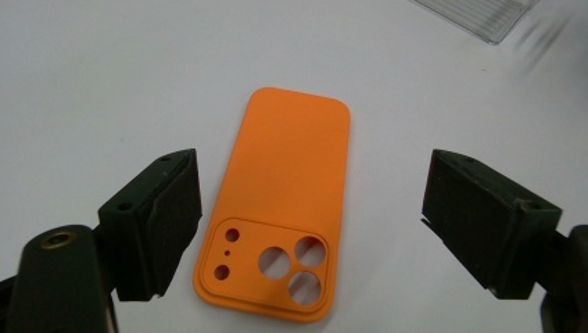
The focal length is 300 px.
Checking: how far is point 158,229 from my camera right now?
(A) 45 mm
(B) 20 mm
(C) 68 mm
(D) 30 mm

C

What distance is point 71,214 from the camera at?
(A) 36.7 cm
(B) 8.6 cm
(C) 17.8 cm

C

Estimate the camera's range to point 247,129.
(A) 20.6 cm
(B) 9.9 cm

A

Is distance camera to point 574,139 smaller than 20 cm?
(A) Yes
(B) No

B

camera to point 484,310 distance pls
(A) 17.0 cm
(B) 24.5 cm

A

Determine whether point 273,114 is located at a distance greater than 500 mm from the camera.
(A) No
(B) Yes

A

